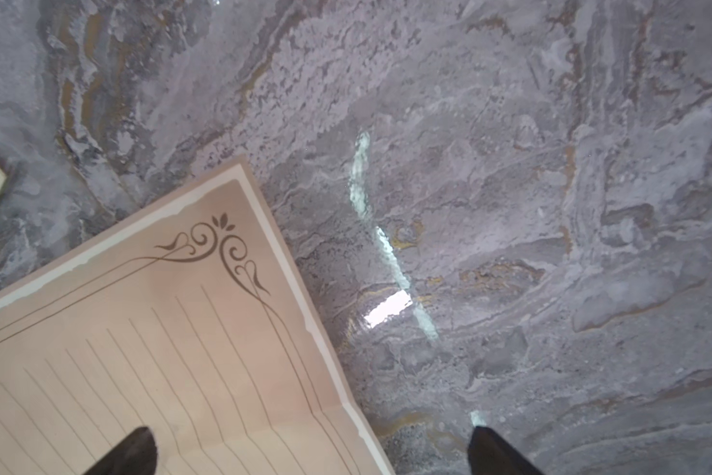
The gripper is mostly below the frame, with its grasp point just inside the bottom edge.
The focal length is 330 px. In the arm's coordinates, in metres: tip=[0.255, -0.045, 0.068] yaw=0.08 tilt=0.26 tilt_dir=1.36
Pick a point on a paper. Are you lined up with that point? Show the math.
Paper: pixel (165, 330)
Spot straight below the gripper: (304, 376)
Gap right in the image ≈ -0.058 m
Gap up in the image ≈ 0.014 m
Image right, in the arm's axes = (cos(yaw), sin(yaw)) = (cos(0.08), sin(0.08)) = (0.997, 0.080)
Image up, in the arm's axes = (-sin(yaw), cos(yaw)) = (-0.080, 0.997)
Move = gap right × image right + gap up × image up = -0.058 × (0.997, 0.080) + 0.014 × (-0.080, 0.997) = (-0.059, 0.009) m
New position = tip + move = (0.255, -0.045) + (-0.059, 0.009) = (0.196, -0.036) m
Length of the move = √((-0.059)² + 0.009²) = 0.060 m
Lined up (within 0.02 m)? 0.060 ≥ 0.02, so no
